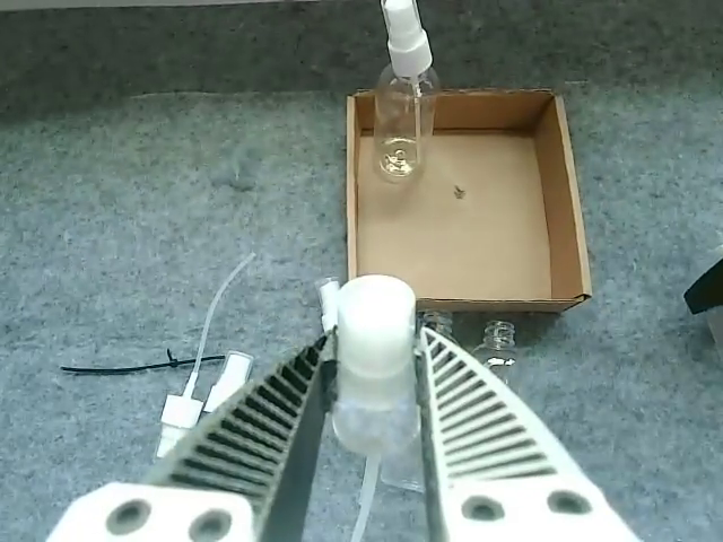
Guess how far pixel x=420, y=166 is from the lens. About 38.1 cm.
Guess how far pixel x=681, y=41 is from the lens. About 43.4 cm.
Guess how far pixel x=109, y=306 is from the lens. About 36.4 cm.
